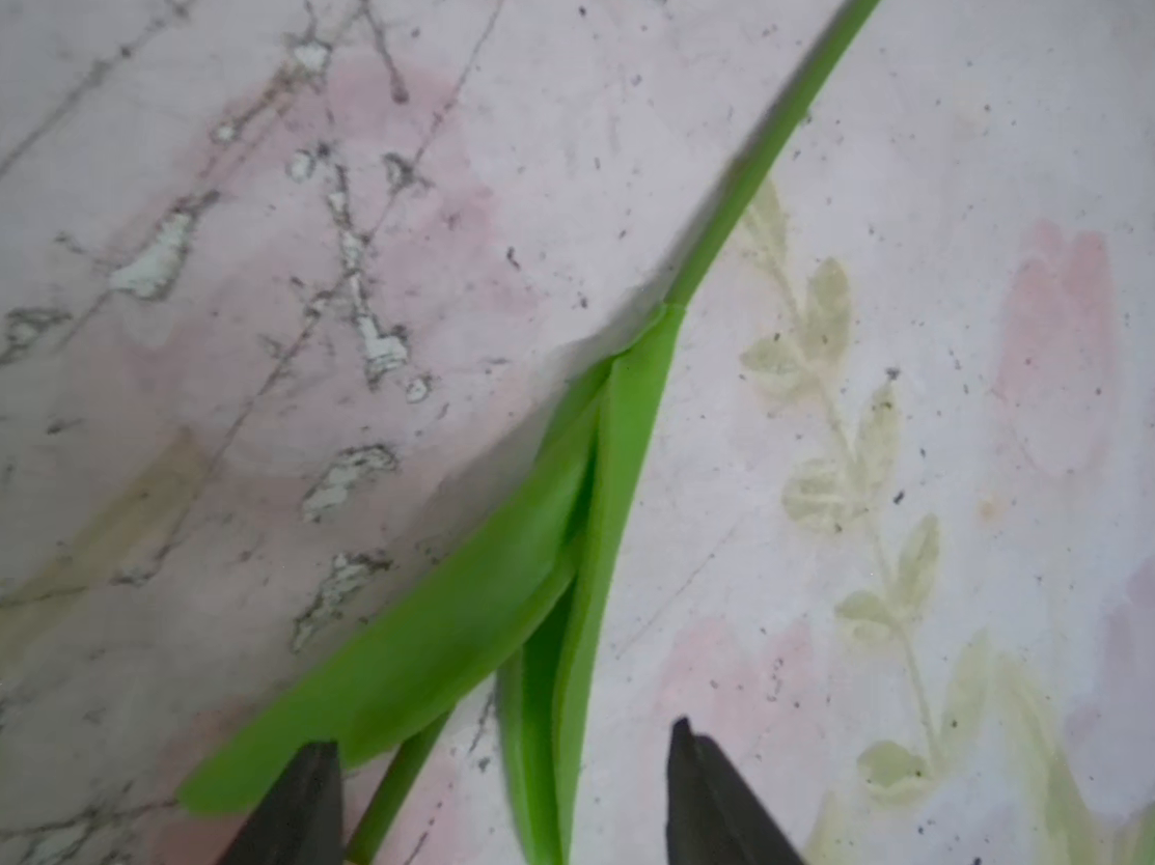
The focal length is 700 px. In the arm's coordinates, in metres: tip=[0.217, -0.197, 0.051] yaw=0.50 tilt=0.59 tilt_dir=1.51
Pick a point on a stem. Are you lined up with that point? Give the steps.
Stem: pixel (745, 176)
Going straight down, the gripper lands at: (458, 708)
Error right in the image ≈ 0.066 m
Error up in the image ≈ 0.094 m
Image right, in the arm's axes = (cos(yaw), sin(yaw)) = (cos(0.50), sin(0.50)) = (0.878, 0.479)
Image up, in the arm's axes = (-sin(yaw), cos(yaw)) = (-0.479, 0.878)
Move = error right × image right + error up × image up = 0.066 × (0.878, 0.479) + 0.094 × (-0.479, 0.878) = (0.013, 0.114) m
Target = tip + move = (0.217, -0.197) + (0.013, 0.114) = (0.230, -0.083) m
Distance to move = √(0.013² + 0.114²) = 0.115 m
Lined up (within 0.02 m)? 0.115 ≥ 0.02, so no
